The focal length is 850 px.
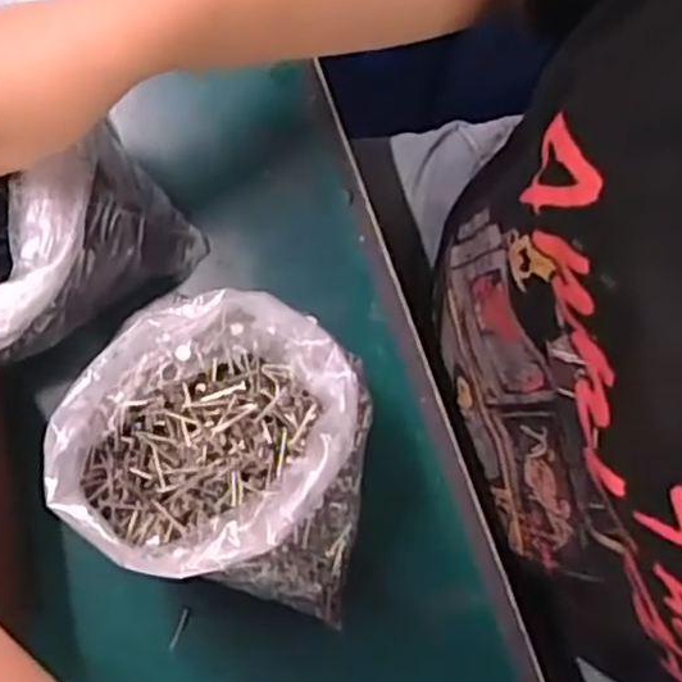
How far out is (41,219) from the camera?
0.348 m

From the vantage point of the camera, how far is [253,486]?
1.086ft

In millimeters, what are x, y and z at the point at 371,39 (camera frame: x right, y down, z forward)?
(14, -140, 389)

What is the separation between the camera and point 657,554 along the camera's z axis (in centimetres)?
27.6

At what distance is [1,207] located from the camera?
377mm

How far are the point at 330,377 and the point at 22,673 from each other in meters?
0.149

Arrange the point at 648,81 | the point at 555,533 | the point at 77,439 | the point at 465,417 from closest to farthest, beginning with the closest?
the point at 648,81 < the point at 77,439 < the point at 555,533 < the point at 465,417

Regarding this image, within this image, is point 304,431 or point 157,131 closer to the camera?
point 304,431

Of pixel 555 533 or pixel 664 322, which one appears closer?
pixel 664 322

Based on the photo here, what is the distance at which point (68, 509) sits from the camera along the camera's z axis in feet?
1.003

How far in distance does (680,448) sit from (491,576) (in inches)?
5.40

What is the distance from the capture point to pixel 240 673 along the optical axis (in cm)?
38.8

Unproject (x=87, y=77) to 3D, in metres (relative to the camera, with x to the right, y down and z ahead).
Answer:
(-0.100, -0.104, 0.320)

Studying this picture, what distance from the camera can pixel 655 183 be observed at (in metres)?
0.254

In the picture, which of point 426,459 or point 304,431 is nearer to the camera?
point 304,431

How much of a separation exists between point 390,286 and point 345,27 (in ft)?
0.401

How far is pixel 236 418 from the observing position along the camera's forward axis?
33.8cm

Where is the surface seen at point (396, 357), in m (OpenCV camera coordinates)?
(0.025, 0.007, 0.402)

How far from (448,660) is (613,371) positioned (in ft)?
0.569

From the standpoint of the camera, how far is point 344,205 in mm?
415

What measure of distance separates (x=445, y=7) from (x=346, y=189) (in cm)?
9.5

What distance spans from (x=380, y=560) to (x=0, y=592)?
6.63 inches

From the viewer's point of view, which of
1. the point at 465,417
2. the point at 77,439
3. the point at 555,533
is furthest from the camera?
the point at 465,417
